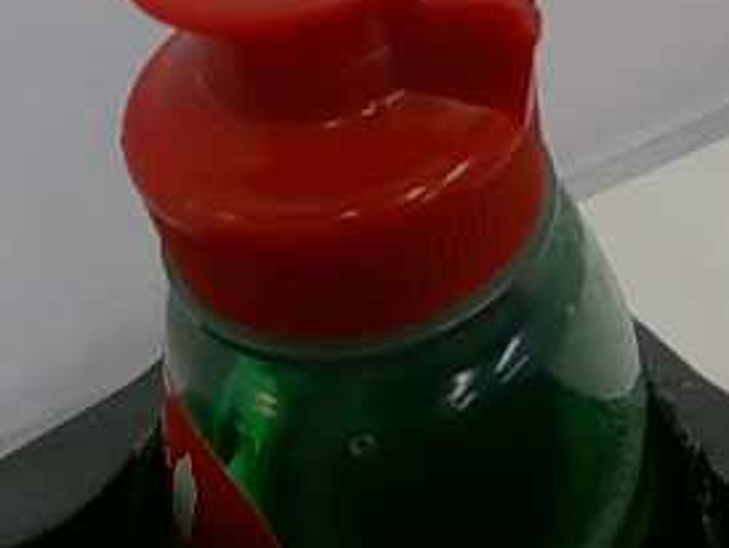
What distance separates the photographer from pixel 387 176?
76 mm

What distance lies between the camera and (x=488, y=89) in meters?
0.08

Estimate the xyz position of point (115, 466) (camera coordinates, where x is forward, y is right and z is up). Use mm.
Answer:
(91, -21, -16)

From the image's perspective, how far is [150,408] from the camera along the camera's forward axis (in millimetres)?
106

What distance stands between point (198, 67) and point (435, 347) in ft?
0.10

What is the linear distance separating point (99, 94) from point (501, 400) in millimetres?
268

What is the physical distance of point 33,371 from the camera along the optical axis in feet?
1.39

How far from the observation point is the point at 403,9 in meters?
0.08

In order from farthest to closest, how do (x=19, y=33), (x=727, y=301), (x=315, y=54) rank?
(x=727, y=301), (x=19, y=33), (x=315, y=54)

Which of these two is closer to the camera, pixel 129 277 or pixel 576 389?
pixel 576 389

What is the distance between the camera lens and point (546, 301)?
0.09 metres

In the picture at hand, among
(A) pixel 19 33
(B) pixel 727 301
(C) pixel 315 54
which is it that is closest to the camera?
(C) pixel 315 54

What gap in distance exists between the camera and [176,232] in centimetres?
8.1

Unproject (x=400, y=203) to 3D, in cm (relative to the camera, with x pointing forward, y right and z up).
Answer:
(7.5, 0.3, 0.5)

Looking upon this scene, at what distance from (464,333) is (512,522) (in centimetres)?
1.8

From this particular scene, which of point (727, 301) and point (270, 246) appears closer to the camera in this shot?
point (270, 246)

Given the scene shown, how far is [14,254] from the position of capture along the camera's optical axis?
37.0 centimetres

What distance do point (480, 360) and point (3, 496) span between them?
0.128 ft

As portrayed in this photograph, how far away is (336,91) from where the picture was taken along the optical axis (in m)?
0.08

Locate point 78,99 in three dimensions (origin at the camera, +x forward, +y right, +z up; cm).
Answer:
(32.6, -8.9, 5.4)

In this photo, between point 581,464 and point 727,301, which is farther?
point 727,301
